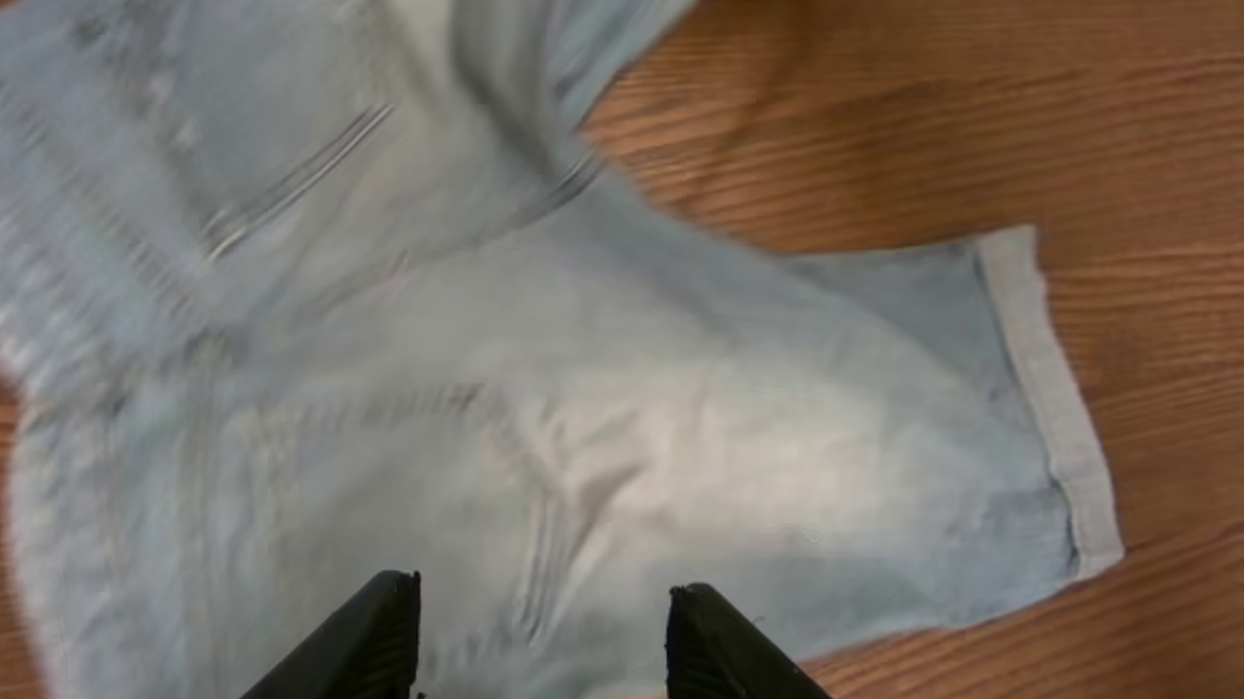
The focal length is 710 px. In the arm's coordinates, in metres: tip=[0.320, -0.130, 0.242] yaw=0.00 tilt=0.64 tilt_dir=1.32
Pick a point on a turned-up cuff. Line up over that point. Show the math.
Turned-up cuff: pixel (1049, 379)
Going straight down, the gripper lands at: (453, 511)
Error right in the picture ≈ 0.336 m
Error up in the picture ≈ 0.073 m
Picture right, in the arm's axes = (cos(yaw), sin(yaw)) = (cos(0.00), sin(0.00)) = (1.000, 0.000)
Picture up, in the arm's axes = (-sin(yaw), cos(yaw)) = (0.000, 1.000)
Move = error right × picture right + error up × picture up = 0.336 × (1.000, 0.000) + 0.073 × (0.000, 1.000) = (0.336, 0.073) m
Goal = tip + move = (0.320, -0.130) + (0.336, 0.073) = (0.656, -0.057) m
Length of the move = √(0.336² + 0.073²) = 0.344 m
Lined up already (within 0.02 m)? 0.344 ≥ 0.02, so no
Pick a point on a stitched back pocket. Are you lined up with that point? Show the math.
Stitched back pocket: pixel (297, 151)
Going straight down, the gripper lands at: (453, 511)
Error right in the picture ≈ -0.082 m
Error up in the picture ≈ 0.175 m
Picture right, in the arm's axes = (cos(yaw), sin(yaw)) = (cos(0.00), sin(0.00)) = (1.000, 0.000)
Picture up, in the arm's axes = (-sin(yaw), cos(yaw)) = (0.000, 1.000)
Move = error right × picture right + error up × picture up = -0.082 × (1.000, 0.000) + 0.175 × (0.000, 1.000) = (-0.082, 0.175) m
Goal = tip + move = (0.320, -0.130) + (-0.082, 0.175) = (0.238, 0.045) m
Length of the move = √((-0.082)² + 0.175²) = 0.193 m
Lined up (within 0.02 m)? 0.193 ≥ 0.02, so no
